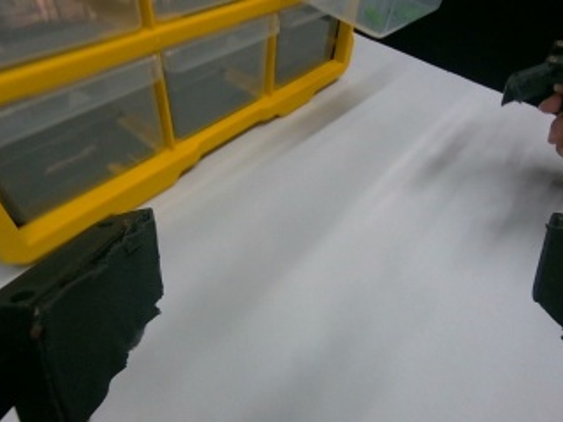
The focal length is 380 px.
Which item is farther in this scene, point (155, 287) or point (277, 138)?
point (277, 138)

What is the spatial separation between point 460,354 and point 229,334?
0.491 ft

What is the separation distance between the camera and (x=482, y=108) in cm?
45.2

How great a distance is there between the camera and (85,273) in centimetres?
6.9

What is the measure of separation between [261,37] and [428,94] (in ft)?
0.823

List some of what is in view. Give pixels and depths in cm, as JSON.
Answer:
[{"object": "organizer", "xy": [132, 187], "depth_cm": 29.0}]

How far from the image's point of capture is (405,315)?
0.257 meters

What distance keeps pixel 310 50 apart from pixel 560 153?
0.876 feet

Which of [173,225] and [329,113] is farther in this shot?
[329,113]

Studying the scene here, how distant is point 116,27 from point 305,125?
0.679 feet

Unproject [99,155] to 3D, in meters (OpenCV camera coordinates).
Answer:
(-0.124, -0.038, 0.271)

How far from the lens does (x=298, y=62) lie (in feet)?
1.306

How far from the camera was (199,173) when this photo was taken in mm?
336

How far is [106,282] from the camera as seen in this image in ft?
0.239

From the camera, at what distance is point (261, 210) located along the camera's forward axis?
1.027 ft

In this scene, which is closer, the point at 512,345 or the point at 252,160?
the point at 512,345

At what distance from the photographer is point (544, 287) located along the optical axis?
0.082 m

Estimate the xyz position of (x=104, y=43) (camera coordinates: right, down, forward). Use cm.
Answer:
(-10.2, -9.8, 23.0)
